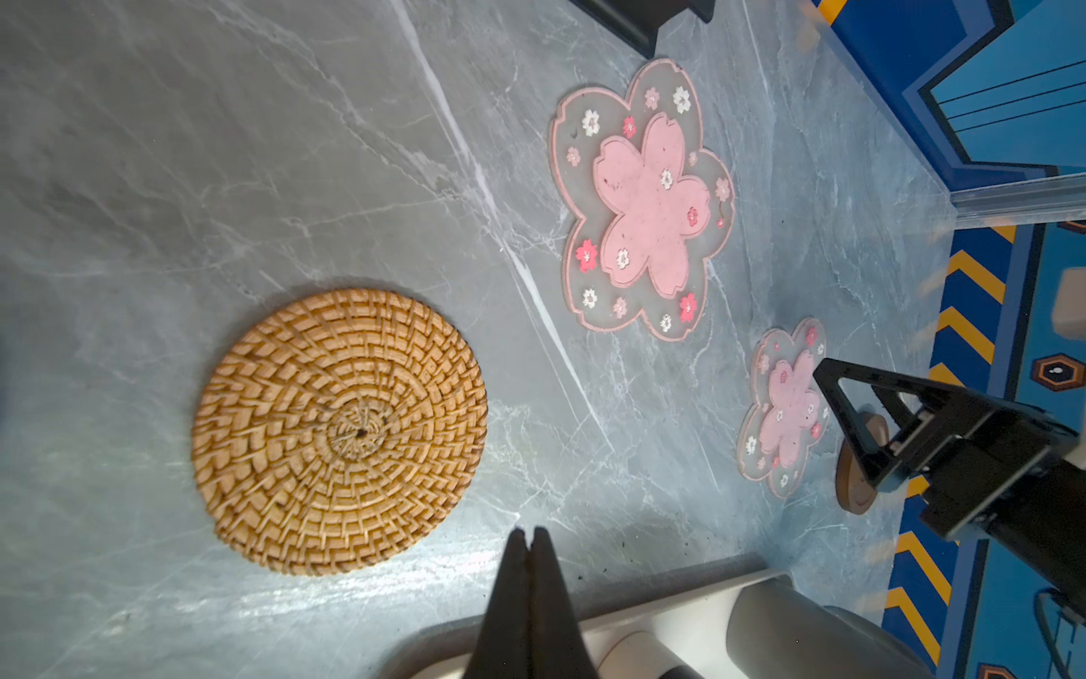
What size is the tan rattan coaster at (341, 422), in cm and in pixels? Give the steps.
Real span ≈ 10.5 cm
Opposite edges: (290, 305), (389, 556)
Span in the image = √((389 - 290)² + (556 - 305)²) = 270 px
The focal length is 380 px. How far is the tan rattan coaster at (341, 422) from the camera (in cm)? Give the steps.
Depth = focal length × real span / span in the image = 380 × 10.5 / 270 = 14.8 cm
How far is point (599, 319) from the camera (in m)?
0.217
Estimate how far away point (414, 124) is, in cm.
15.6
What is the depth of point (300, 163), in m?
0.137
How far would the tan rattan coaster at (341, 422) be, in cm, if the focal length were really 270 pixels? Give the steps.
Depth = focal length × real span / span in the image = 270 × 10.5 / 270 = 10.5 cm
